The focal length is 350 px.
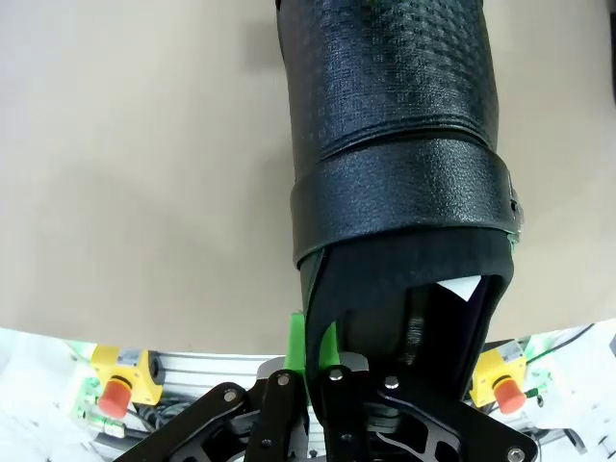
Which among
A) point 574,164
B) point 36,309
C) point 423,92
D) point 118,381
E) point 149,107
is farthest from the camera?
point 118,381

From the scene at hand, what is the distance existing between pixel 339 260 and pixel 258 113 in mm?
94

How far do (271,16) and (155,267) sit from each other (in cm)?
14.8

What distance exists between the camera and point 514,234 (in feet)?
0.305

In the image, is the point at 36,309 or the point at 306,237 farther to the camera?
the point at 36,309

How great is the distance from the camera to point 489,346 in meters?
0.413

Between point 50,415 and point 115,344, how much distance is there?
0.251m

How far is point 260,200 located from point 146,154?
63 mm

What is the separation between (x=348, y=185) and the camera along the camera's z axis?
0.089 metres

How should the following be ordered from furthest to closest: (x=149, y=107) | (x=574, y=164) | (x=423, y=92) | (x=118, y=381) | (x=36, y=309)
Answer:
1. (x=118, y=381)
2. (x=36, y=309)
3. (x=574, y=164)
4. (x=149, y=107)
5. (x=423, y=92)

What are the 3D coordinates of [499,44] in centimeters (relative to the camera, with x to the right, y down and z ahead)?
(9.4, -9.7, 13.9)

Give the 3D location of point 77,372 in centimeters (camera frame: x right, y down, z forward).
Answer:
(-32.2, 18.6, 38.0)

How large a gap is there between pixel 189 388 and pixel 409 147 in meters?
0.472

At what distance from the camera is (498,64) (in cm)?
14.4

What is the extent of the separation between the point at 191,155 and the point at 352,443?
143mm

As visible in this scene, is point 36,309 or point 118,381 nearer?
point 36,309

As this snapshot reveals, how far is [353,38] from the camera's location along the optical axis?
0.298ft

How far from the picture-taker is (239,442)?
3.77 inches

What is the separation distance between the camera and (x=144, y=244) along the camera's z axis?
7.22 inches

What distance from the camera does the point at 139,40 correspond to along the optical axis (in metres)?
0.132

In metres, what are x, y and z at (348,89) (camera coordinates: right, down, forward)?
(0.010, -0.041, 0.091)

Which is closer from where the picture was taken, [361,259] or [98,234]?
[361,259]

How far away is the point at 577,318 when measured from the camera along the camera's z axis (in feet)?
0.774
